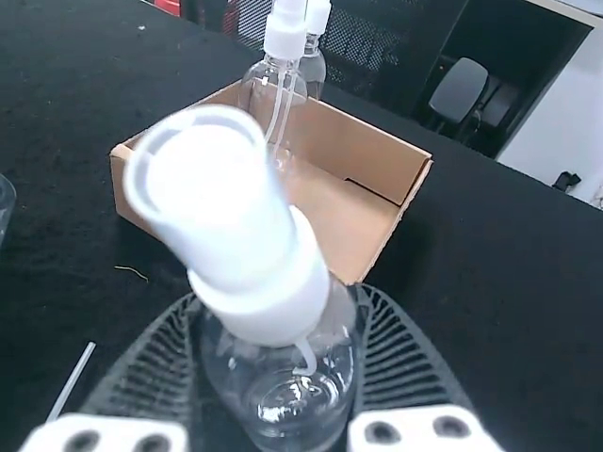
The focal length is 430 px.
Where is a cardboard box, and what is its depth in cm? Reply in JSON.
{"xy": [356, 178], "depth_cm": 33.5}
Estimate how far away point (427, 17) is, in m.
0.554
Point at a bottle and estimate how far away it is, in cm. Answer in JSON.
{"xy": [273, 89], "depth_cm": 25.6}
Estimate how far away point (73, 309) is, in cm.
22.0
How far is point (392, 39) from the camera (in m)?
0.588
